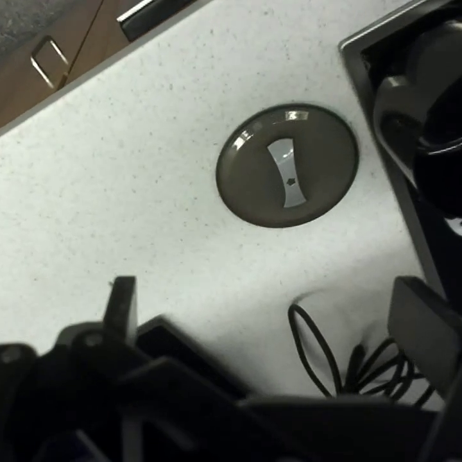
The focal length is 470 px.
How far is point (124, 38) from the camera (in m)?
0.505
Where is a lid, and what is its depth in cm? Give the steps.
Location: (316, 170)
Endpoints: (216, 177), (358, 153)
Span in the image = sqrt((358 - 216)**2 + (177 - 153)**2) = 144 px
Actual span ~ 11.2 cm
Distance = focal length * actual span / span in the image = 470 * 11.2 / 144 = 36.6 cm
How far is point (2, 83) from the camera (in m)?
0.799
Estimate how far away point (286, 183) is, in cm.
36.8
